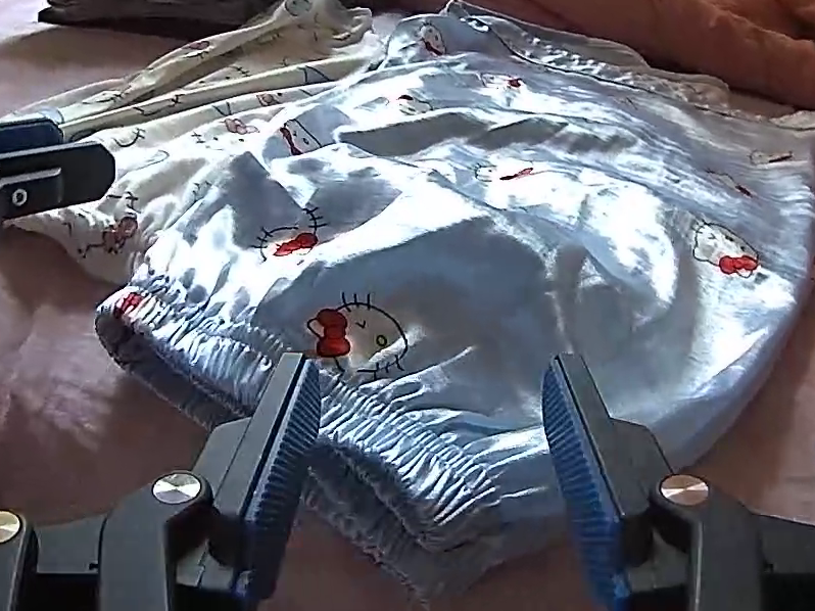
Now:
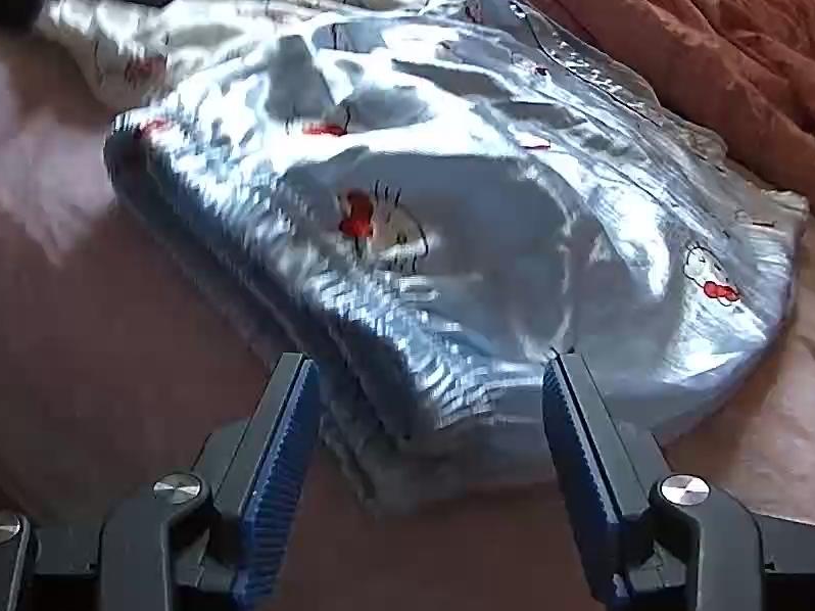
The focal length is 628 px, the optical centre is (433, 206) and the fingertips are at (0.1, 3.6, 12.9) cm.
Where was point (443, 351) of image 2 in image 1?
[439, 446]
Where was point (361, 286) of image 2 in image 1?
[349, 404]
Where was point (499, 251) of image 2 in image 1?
[485, 316]
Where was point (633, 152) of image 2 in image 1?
[623, 139]
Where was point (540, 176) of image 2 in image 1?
[510, 224]
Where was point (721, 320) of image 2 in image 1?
[744, 295]
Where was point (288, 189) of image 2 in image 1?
[261, 329]
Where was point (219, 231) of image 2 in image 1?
[211, 386]
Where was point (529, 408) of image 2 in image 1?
[537, 475]
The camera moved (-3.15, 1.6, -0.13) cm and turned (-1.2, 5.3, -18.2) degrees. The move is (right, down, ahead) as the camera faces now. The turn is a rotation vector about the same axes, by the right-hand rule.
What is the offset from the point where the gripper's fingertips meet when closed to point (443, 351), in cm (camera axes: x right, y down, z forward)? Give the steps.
In image 1: (439, 446)
Lens distortion: small
With the camera's turn undone = (439, 446) rotated by (1.2, -5.3, 18.2) degrees = (308, 414)
Shift in x = 308 − 443 = -135 px
Pixels from centre = 308 − 433 = -125 px
Depth = (focal length × move right − pixels from centre × move ahead) ÷ shift = (628 × (-3.15) − (-125) × (-0.13)) ÷ (-135) = (-1978.2 − 16.25) ÷ (-135) = -1994.45 ÷ (-135) = 14.8 cm
Right of the camera = (x − centre x) × depth ÷ focal length = (443 − 433) × 14.8 ÷ 628 = 0.2 cm
Down from the camera = (y − centre y) × depth ÷ focal length = (351 − 206) × 14.8 ÷ 628 = 3.4 cm
Offset = (right, down, depth) − fingertips = (0.2, 3.4, 14.8) − (0.1, 3.6, 12.9) = (0.1, -0.2, 1.9) cm
Between the fingers? no
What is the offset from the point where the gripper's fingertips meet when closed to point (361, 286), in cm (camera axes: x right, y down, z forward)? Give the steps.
In image 1: (349, 404)
Lens distortion: small
With the camera's turn undone = (349, 404) rotated by (1.2, -5.3, 18.2) degrees = (234, 348)
Shift in x = 234 − 361 = -127 px
Pixels from centre = 234 − 433 = -199 px
Depth = (focal length × move right − pixels from centre × move ahead) ÷ shift = (628 × (-3.15) − (-199) × (-0.13)) ÷ (-127) = (-1978.2 − 25.87) ÷ (-127) = -2004.07 ÷ (-127) = 15.8 cm
Right of the camera = (x − centre x) × depth ÷ focal length = (361 − 433) × 15.8 ÷ 628 = -1.8 cm
Down from the camera = (y − centre y) × depth ÷ focal length = (286 − 206) × 15.8 ÷ 628 = 2.0 cm
Offset = (right, down, depth) − fingertips = (-1.8, 2.0, 15.8) − (0.1, 3.6, 12.9) = (-1.9, -1.6, 2.9) cm
Between the fingers? no
